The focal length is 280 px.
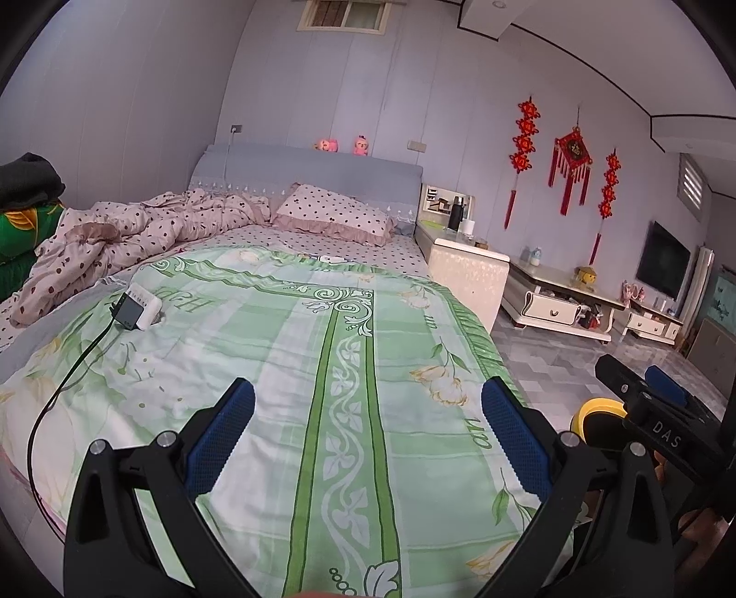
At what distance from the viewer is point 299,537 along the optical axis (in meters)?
0.185

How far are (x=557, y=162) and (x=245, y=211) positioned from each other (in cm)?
283.7

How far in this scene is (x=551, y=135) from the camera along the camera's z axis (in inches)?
79.81

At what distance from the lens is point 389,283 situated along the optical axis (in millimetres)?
883

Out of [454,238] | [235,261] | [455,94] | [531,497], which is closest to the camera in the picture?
[531,497]

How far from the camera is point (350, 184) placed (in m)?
2.066

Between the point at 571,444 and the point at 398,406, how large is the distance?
0.374 metres

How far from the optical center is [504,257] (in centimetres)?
140.4

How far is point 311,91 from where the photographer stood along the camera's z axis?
80.45 inches

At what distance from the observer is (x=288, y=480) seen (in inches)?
9.84

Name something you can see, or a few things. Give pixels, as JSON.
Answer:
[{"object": "crumpled dotted quilt", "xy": [115, 244]}]

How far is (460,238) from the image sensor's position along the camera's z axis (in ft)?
5.167

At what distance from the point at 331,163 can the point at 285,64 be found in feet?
4.126

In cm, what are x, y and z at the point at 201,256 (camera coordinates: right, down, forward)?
(-54.9, -13.8, 80.0)

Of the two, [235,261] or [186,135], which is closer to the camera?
[235,261]

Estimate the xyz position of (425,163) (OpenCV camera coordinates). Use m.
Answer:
(0.497, -1.197, 2.271)

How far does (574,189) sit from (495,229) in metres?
1.078

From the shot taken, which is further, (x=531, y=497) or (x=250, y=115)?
(x=250, y=115)
